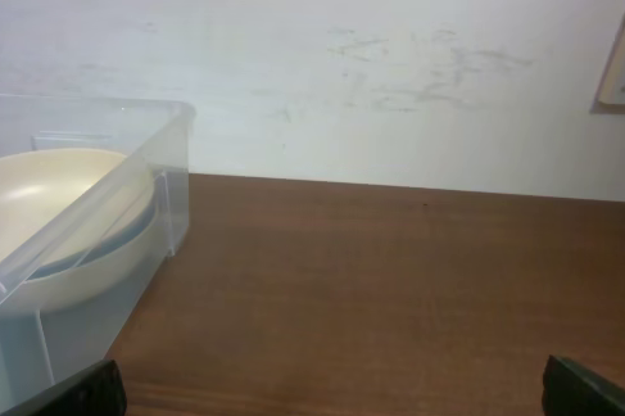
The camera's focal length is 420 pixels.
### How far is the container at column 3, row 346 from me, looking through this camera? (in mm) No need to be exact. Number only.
200

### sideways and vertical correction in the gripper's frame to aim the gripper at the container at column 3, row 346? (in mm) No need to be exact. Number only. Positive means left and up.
(+156, -63)

